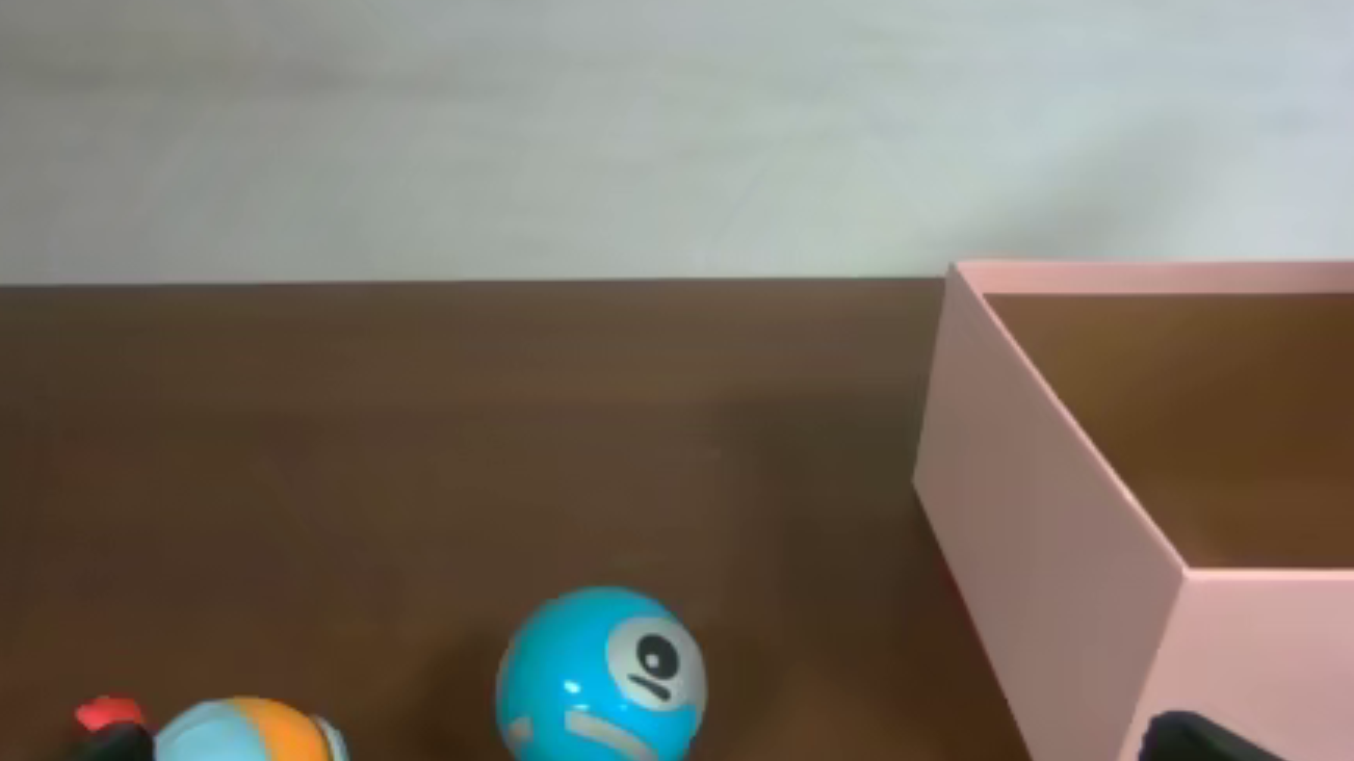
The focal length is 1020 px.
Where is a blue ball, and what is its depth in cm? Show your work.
Location: (600, 672)
Endpoints: (515, 757), (684, 630)
Span in pixels = sqrt((684 - 515)**2 + (757 - 630)**2) = 211 px
Real span ~ 5.6 cm
Distance from the camera = focal length * real span / span in pixels = 1020 * 5.6 / 211 = 27.1 cm
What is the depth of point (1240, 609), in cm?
22.8
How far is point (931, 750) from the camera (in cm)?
30.9
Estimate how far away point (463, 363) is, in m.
0.524
